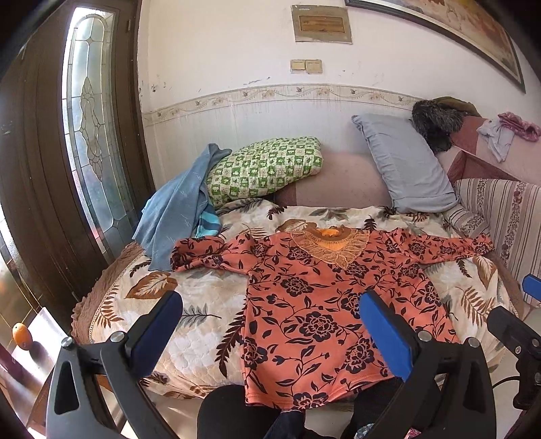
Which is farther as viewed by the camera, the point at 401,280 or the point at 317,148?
the point at 317,148

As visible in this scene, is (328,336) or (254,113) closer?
(328,336)

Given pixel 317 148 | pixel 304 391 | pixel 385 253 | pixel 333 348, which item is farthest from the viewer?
pixel 317 148

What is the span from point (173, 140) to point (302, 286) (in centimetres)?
121.7

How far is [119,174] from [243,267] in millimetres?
979

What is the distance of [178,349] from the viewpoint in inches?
13.58

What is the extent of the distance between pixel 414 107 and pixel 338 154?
1.797 feet

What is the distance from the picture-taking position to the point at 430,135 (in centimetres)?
77.9

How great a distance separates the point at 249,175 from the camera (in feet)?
2.671

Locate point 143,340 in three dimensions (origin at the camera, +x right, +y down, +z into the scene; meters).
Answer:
(-0.051, 0.044, 0.065)

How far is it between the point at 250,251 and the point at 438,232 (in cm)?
73.9

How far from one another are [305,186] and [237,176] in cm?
29.4

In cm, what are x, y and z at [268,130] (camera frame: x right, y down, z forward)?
(-0.8, -57.2, 106.2)

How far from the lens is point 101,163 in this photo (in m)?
0.780

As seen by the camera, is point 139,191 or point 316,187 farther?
point 139,191

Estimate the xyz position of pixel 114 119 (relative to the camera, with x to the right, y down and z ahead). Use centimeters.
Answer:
(-87.0, -63.6, 78.6)

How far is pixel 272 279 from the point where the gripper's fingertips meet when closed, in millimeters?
380

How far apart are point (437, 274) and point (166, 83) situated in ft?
5.413

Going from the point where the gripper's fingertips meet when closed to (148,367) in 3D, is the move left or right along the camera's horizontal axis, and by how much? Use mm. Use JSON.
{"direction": "left", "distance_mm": 50}

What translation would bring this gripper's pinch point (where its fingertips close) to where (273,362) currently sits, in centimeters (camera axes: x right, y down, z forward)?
(0.8, 19.9, 19.1)

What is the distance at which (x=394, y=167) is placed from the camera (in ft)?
2.385

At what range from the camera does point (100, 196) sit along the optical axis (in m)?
0.805

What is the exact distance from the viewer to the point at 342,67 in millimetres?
814

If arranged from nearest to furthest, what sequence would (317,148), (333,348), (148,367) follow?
(148,367) → (333,348) → (317,148)

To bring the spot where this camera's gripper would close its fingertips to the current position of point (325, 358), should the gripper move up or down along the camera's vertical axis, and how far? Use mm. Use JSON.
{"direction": "down", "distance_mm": 195}

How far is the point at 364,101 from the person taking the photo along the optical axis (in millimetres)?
891

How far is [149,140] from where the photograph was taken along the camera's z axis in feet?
3.639
